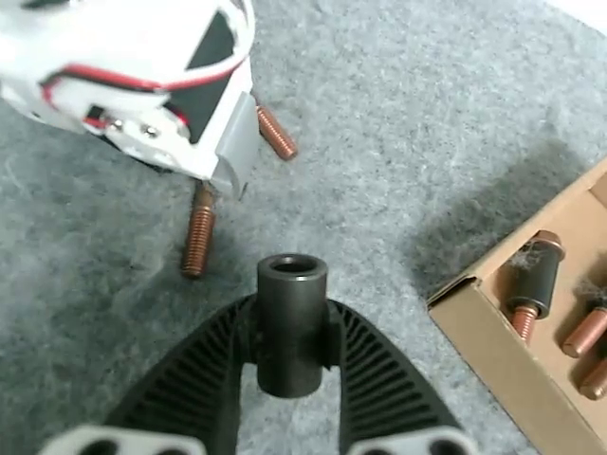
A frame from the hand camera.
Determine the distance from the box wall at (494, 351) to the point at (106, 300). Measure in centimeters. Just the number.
14.9
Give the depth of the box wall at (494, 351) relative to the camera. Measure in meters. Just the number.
0.169
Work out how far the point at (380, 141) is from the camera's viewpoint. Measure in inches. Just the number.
9.3
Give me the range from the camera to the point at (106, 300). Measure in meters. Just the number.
0.158
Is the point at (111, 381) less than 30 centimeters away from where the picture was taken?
Yes.
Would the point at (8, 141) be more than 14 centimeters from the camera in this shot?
Yes.
